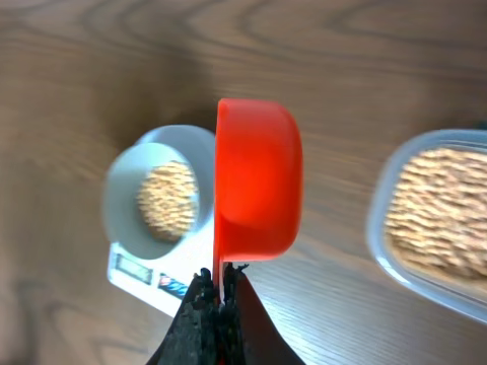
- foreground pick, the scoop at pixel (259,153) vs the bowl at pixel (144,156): the scoop
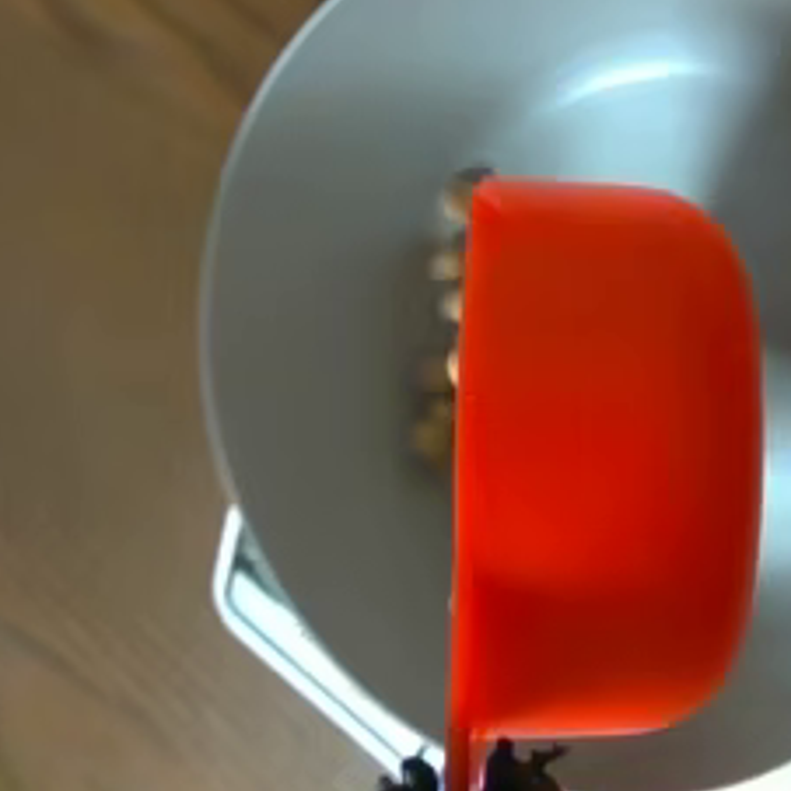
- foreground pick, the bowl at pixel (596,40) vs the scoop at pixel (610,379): the scoop
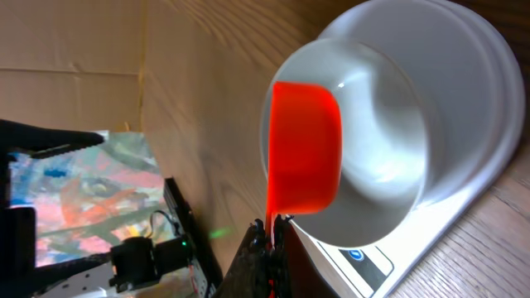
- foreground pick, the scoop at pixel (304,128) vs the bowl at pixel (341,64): the scoop
